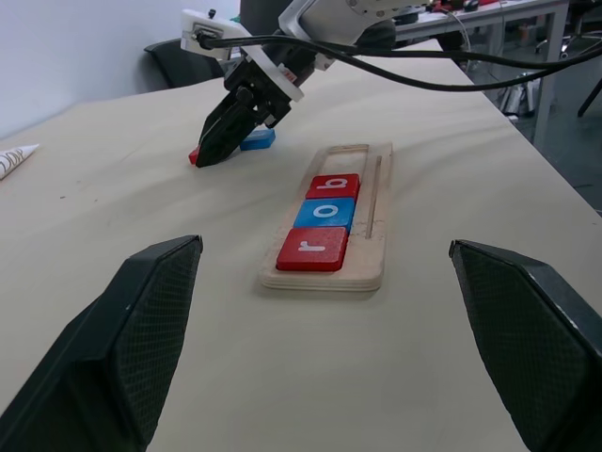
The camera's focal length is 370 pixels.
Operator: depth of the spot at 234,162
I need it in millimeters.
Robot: about 373 mm
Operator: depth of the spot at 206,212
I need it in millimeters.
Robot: about 291 mm
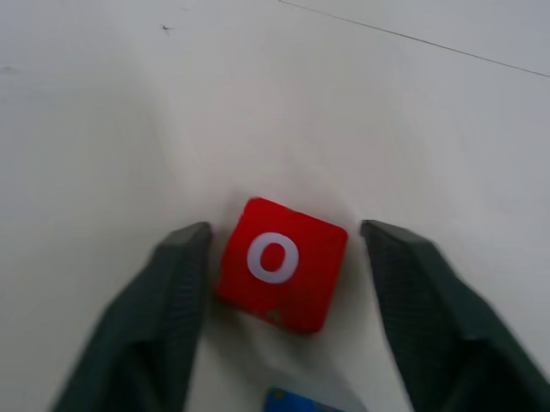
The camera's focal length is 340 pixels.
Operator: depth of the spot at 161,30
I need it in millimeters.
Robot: about 136 mm
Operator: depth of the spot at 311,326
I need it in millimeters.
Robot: about 86 mm
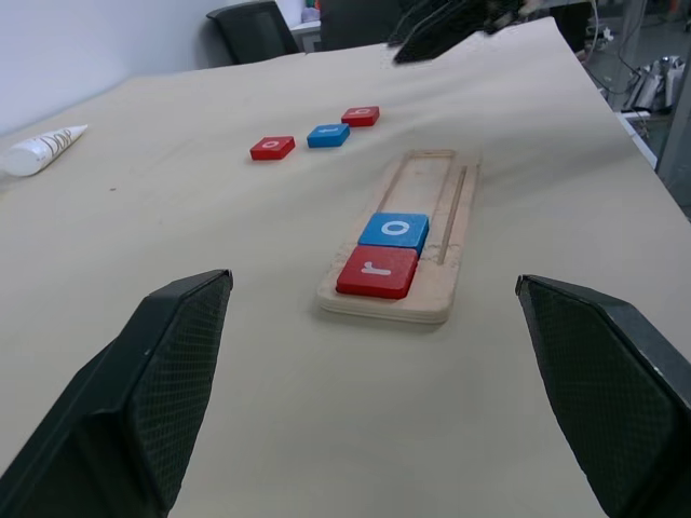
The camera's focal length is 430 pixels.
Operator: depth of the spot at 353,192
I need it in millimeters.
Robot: about 306 mm
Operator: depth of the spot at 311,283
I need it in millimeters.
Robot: about 232 mm
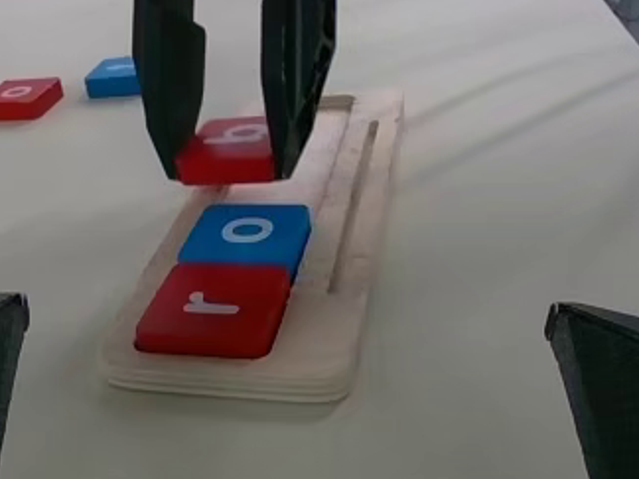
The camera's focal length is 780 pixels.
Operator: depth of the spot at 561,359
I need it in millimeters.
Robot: about 105 mm
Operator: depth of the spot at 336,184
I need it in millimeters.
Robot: about 262 mm
